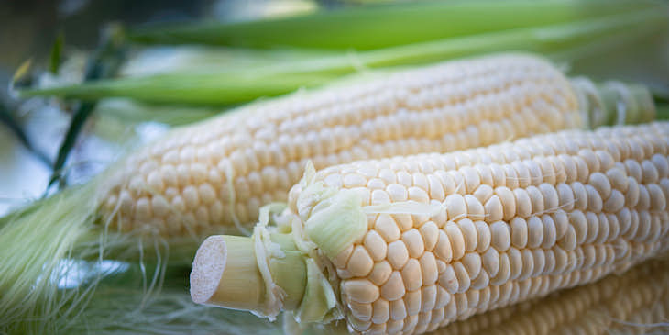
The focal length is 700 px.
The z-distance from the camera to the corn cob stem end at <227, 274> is 19.2 centimetres.
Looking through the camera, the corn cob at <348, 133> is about 26.5 centimetres away.
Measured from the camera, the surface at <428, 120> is 26.9 centimetres away.
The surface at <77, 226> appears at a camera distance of 24.9 centimetres.
